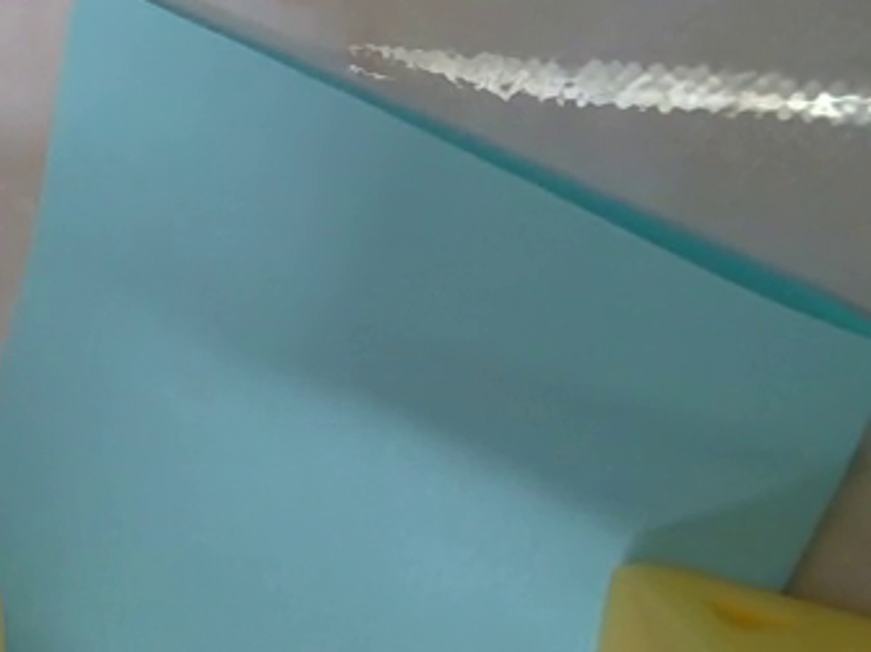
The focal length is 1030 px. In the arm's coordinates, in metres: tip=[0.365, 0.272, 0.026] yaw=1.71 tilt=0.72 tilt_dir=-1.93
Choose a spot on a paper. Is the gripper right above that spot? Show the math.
Paper: at (354, 390)
Where the gripper would land: (404, 547)
Offset right in the image ~ -0.006 m
Offset up in the image ~ 0.015 m
Image right, in the arm's axes = (cos(yaw), sin(yaw)) = (cos(1.71), sin(1.71)) = (-0.139, 0.990)
Image up, in the arm's axes = (-sin(yaw), cos(yaw)) = (-0.990, -0.139)
Move = offset right * image right + offset up * image up = -0.006 * (-0.139, 0.990) + 0.015 * (-0.990, -0.139) = (-0.014, -0.008) m
New position = tip + move = (0.365, 0.272) + (-0.014, -0.008) = (0.351, 0.264) m
Length of the move = sqrt((-0.014)**2 + (-0.008)**2) = 0.016 m
Lined up (within 0.02 m)? 0.016 < 0.02, so yes
